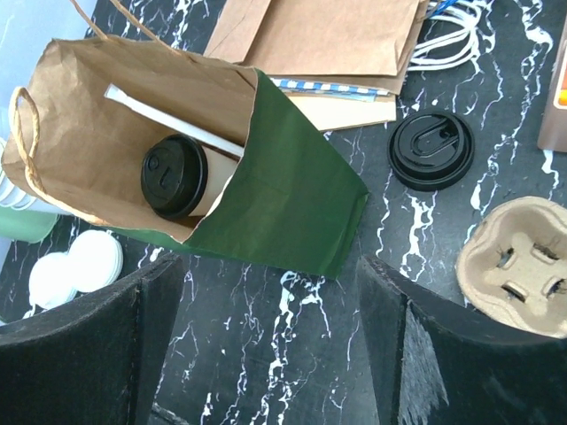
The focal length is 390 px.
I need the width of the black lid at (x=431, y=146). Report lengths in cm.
I'd estimate 8.5 cm.
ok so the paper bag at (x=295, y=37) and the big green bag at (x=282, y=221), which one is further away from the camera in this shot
I think the paper bag.
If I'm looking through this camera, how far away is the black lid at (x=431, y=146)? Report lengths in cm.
The black lid at (x=431, y=146) sits about 40.2 cm away.
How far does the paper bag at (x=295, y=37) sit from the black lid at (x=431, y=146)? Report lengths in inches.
It comes to 9.0 in.
